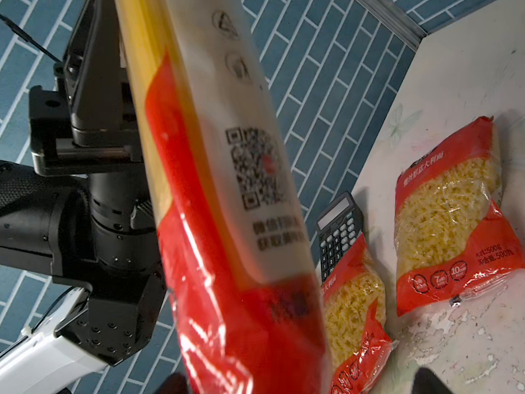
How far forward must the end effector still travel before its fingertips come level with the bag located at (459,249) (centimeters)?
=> 23.5 centimeters.
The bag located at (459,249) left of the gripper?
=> No.
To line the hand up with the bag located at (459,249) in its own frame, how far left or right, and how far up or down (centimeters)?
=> 18.7 centimeters to the right; 11.9 centimeters down.
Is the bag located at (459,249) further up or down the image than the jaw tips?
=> Up.
